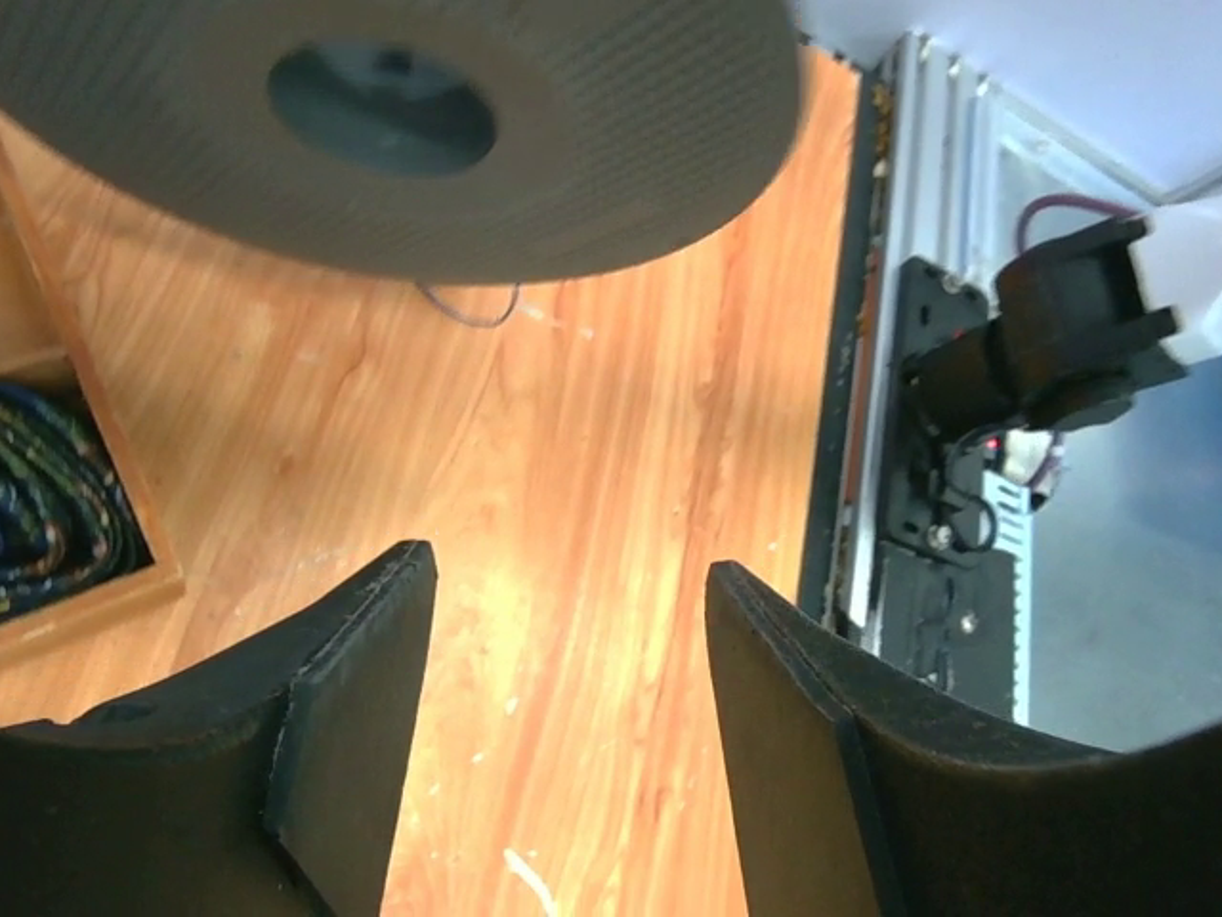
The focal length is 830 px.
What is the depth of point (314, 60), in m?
0.191
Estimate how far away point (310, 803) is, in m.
0.082
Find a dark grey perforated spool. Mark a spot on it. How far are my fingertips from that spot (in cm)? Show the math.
Where the fingertips would meet: pixel (568, 570), depth ≈ 14.9 cm
Dark grey perforated spool: pixel (638, 94), depth ≈ 18.2 cm
Ahead = object depth - fingertip depth = 18.2 - 14.9 = 3.3 cm
Right of the fingertips ≈ 1.5 cm
Down from the fingertips ≈ -10.1 cm
Straight-line distance = sqrt(ahead^2 + right^2 + down^2) = sqrt(3.3^2 + 1.5^2 + (-10.1)^2) = 10.7 cm
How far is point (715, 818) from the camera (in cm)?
38.0
